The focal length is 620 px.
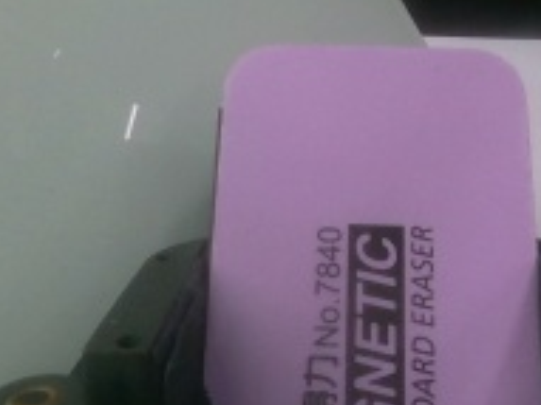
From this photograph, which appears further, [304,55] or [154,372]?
[304,55]

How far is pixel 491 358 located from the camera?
7.7 centimetres

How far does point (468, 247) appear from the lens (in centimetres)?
8.1

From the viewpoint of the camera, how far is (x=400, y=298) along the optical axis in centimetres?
8.0

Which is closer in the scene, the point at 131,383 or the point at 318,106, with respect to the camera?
the point at 131,383

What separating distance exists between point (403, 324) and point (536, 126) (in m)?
0.403

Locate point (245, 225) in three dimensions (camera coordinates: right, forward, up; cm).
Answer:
(-0.3, 8.5, -0.3)

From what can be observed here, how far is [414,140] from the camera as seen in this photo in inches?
3.41

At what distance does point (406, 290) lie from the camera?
80mm

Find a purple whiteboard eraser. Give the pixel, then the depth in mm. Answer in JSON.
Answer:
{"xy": [372, 259], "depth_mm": 82}

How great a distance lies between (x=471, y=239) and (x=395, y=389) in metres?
0.023

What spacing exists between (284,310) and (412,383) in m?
0.019

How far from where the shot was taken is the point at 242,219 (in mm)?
85

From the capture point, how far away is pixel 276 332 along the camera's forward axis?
80 millimetres

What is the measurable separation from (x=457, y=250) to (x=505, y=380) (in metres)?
0.018

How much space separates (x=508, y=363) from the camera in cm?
7.7

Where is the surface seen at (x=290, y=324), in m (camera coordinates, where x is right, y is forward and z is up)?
(0.003, 0.080, -0.016)
